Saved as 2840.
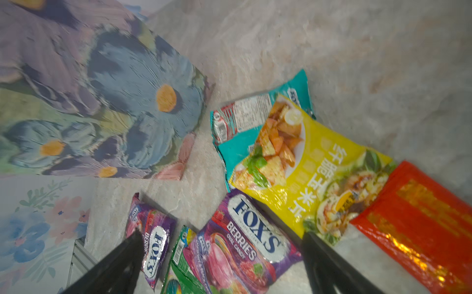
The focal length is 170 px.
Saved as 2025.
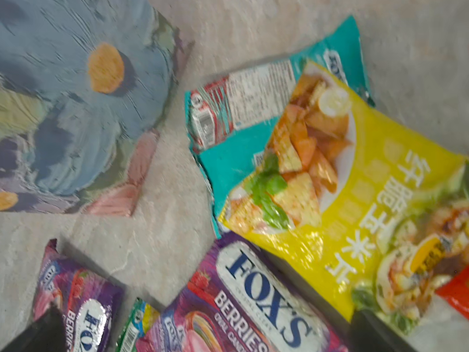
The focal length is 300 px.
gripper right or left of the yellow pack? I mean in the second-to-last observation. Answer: left
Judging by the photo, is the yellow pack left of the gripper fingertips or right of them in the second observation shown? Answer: right
